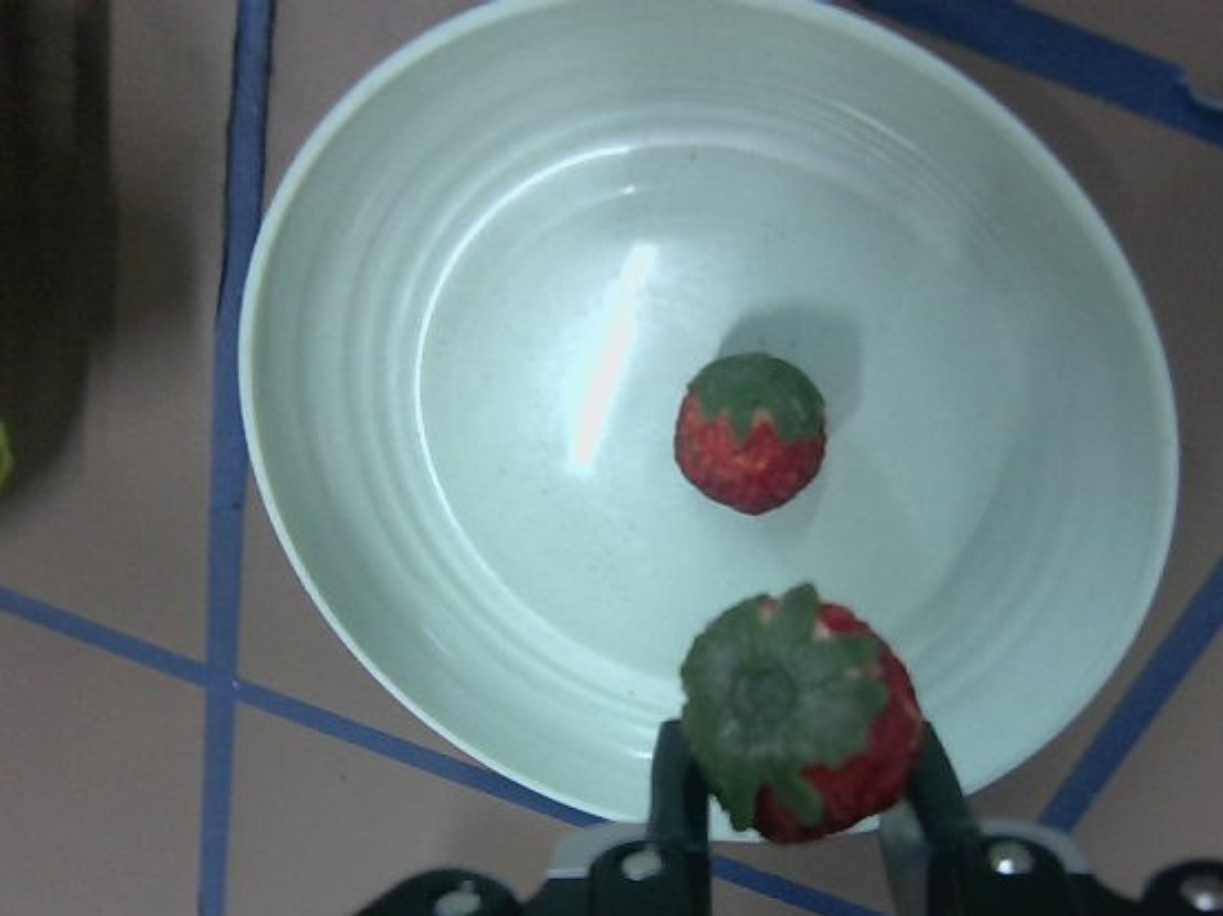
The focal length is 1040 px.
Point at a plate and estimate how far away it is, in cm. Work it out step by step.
Position in the image: (567, 204)
Endpoints: (244, 410), (1173, 410)
Span in pixels = 1173 − 244 = 929 px
Actual span ≈ 19.0 cm
Distance from the camera = focal length × actual span / span in pixels = 1040 × 19.0 / 929 = 21.3 cm
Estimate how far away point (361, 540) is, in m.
0.253
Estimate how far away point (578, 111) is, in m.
0.196
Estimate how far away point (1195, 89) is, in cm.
18.5
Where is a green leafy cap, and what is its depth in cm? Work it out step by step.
Position in the image: (788, 695)
Endpoints: (711, 786), (837, 632)
Span in pixels = √((837 − 711)² + (786 − 632)²) = 199 px
Actual span ≈ 2.6 cm
Distance from the camera = focal length × actual span / span in pixels = 1040 × 2.6 / 199 = 13.6 cm
